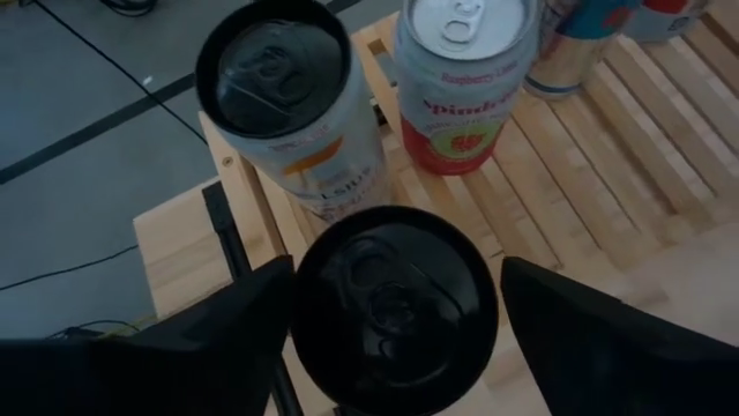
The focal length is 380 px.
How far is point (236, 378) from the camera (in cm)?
6.9
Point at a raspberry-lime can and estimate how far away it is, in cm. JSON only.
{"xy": [465, 39], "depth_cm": 15.1}
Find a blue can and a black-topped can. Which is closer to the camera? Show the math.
Blue can: at (581, 22), depth: about 19.1 cm
Black-topped can: at (281, 86), depth: about 11.9 cm
Comparison: 11.9 < 19.1
Closer to the camera: black-topped can
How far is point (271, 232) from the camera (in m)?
0.26
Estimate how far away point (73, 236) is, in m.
1.39
